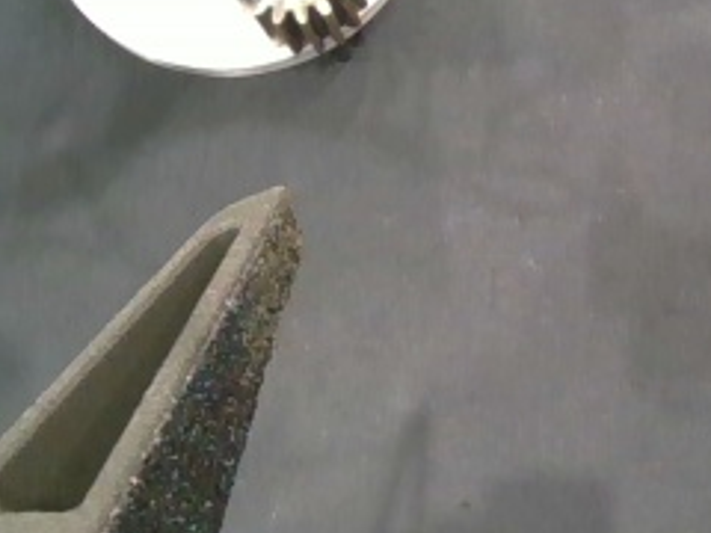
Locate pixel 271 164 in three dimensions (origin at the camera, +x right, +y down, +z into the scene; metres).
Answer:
(-0.028, -0.036, 0.357)

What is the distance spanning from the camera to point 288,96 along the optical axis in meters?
0.361

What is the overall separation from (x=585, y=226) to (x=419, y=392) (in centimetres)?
8.1

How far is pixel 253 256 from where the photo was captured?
0.115m

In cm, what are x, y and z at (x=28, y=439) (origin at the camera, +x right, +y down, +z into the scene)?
(-2.8, 1.5, 9.3)

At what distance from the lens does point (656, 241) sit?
0.324 meters

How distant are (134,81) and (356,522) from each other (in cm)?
17.7

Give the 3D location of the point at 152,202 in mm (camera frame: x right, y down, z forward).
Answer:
(-68, -22, 362)

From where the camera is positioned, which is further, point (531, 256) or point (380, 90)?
point (380, 90)

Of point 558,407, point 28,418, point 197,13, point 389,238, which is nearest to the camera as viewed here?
point 28,418

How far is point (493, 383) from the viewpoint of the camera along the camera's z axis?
1.069ft

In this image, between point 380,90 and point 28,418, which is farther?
point 380,90

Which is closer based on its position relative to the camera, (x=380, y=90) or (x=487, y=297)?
(x=487, y=297)

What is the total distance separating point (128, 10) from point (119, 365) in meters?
0.293

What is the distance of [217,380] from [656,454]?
240 millimetres

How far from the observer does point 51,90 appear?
1.242 feet

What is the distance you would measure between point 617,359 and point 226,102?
16.7cm

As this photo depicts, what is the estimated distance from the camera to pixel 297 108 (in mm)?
359

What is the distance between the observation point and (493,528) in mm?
316

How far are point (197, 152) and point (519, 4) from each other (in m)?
0.128

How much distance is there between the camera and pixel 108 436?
0.097m

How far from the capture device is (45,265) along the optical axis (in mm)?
365

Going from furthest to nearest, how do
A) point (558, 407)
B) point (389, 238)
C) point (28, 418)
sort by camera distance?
1. point (389, 238)
2. point (558, 407)
3. point (28, 418)
